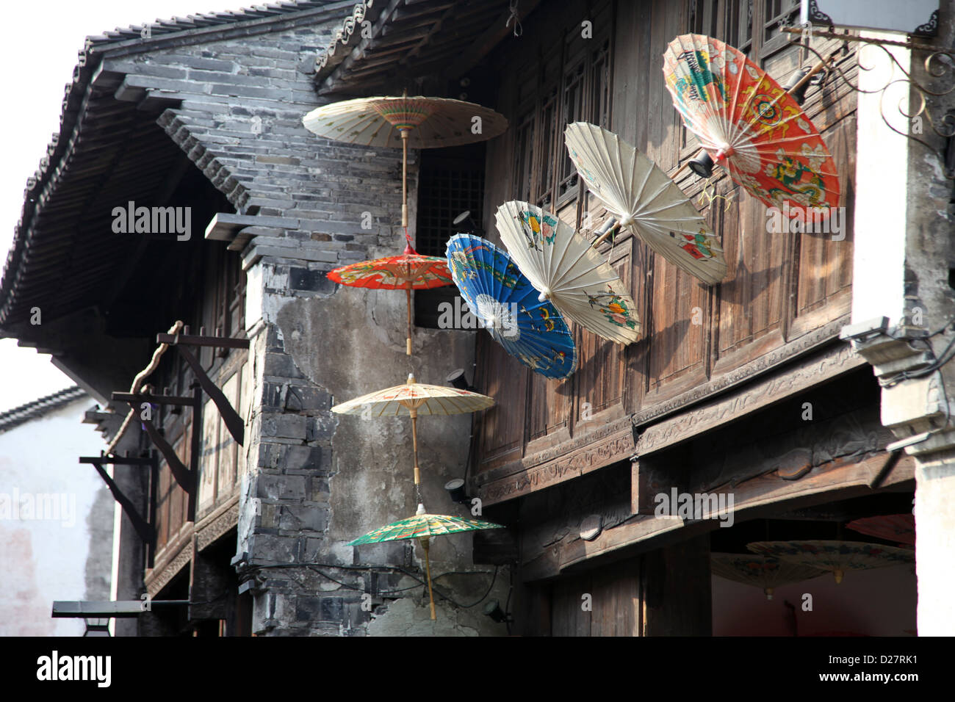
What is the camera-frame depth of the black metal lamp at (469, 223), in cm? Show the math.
Opposite edges: (452, 223), (479, 223)
Physical size parallel to the image plane ≈ 24.3 cm
Size in the image = 479 - 452 = 27 px
Focal length ≈ 1370 px
Distance = focal length · physical size / size in the image = 1370 · 24.3 / 27 = 1233.0 cm
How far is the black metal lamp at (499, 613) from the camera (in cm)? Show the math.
Opposite edges: (489, 602), (509, 623)
Physical size parallel to the image plane ≈ 24.3 cm
Size in the image = √((509 - 489)² + (623 - 602)²) = 29 px
Distance = focal length · physical size / size in the image = 1370 · 24.3 / 29 = 1148.0 cm
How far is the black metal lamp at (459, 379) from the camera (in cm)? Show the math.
Opposite edges: (459, 368), (472, 391)
Physical size parallel to the image plane ≈ 22.0 cm
Size in the image = √((472 - 459)² + (391 - 368)²) = 26 px
Distance = focal length · physical size / size in the image = 1370 · 22.0 / 26 = 1159.2 cm
